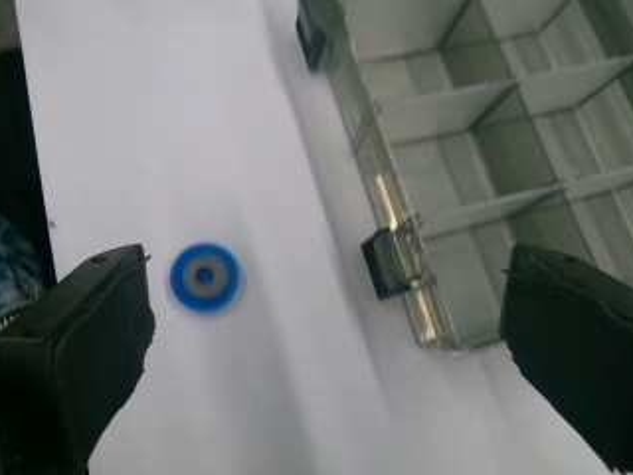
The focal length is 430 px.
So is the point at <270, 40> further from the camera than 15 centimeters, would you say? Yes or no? Yes.
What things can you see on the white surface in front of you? a clear divided box and a blue ring-shaped object
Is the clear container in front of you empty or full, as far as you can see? empty
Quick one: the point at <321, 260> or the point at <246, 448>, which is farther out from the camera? point at <321, 260>
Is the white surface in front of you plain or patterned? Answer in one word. plain
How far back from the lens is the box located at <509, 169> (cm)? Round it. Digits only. 20
